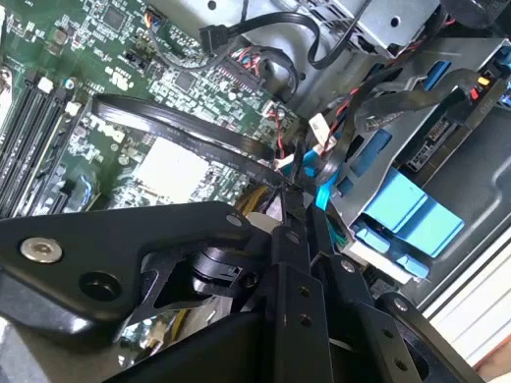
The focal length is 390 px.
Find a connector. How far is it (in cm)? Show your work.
Position in the image: (215, 35)
Edge pixels: (200, 40), (229, 37)
Apparent span = sqrt((229 - 200)^2 + (40 - 37)^2) = 29 px
Real span: about 1.9 cm
Distance from the camera = focal length * real span / apparent span = 390 * 1.9 / 29 = 25.6 cm
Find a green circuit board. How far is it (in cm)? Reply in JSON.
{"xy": [88, 45], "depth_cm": 26.6}
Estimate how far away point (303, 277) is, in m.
0.098
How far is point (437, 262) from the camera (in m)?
0.231
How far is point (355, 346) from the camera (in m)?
0.091
